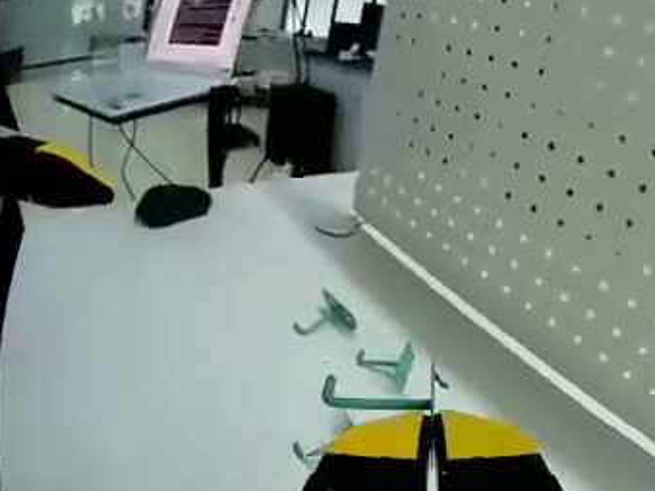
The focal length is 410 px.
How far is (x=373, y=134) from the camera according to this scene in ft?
1.482

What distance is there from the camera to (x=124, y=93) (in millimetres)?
620

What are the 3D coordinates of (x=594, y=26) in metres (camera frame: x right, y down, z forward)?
(0.171, -0.150, 0.202)

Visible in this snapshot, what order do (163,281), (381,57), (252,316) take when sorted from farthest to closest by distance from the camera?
(381,57)
(163,281)
(252,316)

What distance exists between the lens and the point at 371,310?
0.370 metres

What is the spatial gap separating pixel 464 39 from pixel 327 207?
29.6 centimetres

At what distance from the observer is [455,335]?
34.3 cm

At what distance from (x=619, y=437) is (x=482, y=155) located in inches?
10.35

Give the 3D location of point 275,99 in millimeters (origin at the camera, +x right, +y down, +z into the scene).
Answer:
(-390, -973, 2655)

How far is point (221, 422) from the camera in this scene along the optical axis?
25.4 cm

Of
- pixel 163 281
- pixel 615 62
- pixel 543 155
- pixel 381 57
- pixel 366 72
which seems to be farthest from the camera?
pixel 366 72

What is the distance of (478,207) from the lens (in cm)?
33.7

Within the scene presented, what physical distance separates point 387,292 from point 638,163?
258 mm

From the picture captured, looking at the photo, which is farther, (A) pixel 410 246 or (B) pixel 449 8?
(A) pixel 410 246

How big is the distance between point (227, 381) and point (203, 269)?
0.146 meters

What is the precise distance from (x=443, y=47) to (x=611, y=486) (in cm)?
39.1

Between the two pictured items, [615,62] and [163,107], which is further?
[163,107]

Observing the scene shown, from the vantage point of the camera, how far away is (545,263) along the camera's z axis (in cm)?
28.2

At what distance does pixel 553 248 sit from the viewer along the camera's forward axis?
274 millimetres

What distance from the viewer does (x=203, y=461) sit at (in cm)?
22.6

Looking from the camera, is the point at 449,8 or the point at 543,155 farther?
the point at 449,8

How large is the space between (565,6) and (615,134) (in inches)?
4.03

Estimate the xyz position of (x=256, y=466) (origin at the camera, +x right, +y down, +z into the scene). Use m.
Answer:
(-0.052, 0.136, 0.228)
